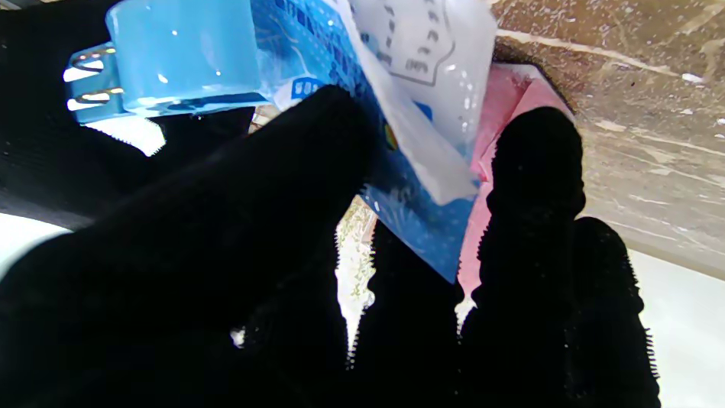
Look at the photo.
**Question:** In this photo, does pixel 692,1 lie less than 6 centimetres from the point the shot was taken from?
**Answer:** No

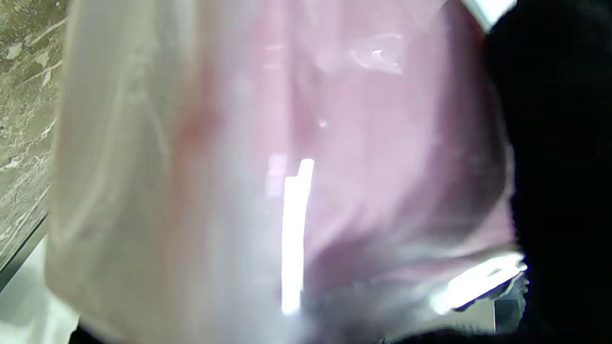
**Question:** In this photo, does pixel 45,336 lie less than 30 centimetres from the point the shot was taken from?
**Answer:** No

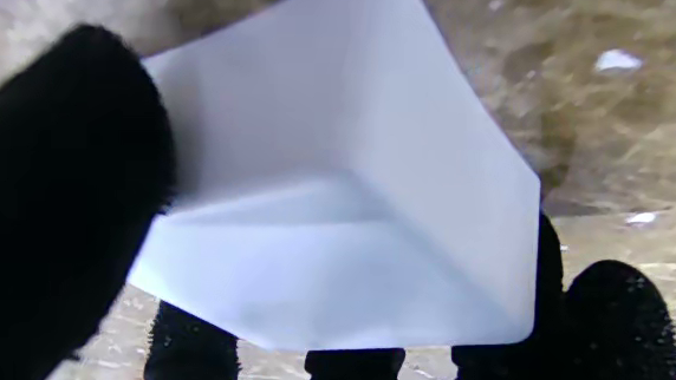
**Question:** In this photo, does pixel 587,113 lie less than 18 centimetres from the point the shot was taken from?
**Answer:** Yes

